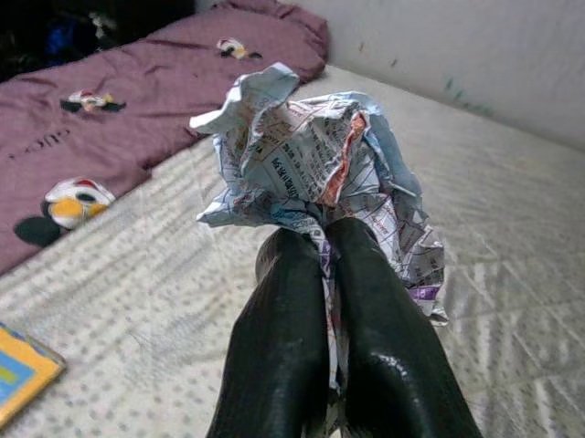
nearer the camera? the point at 57,362 or the point at 463,381
=> The point at 57,362 is the nearer one.
nearer the camera? the point at 284,133 or the point at 152,383
=> The point at 284,133 is the nearer one.
nearer the camera? the point at 168,50 or the point at 251,154
=> The point at 251,154 is the nearer one.
In this picture, how far from the camera is the point at 465,318? Roughly is fine.
=> Somewhere near 53 cm.
Judging from the image, how far is the point at 168,50 from the point at 152,383? Roughly is fine.
=> I'd say 92 cm.
Tell me the distance between the point at 463,381 and the point at 284,133. Roughly is fine.
=> My estimate is 47 cm.
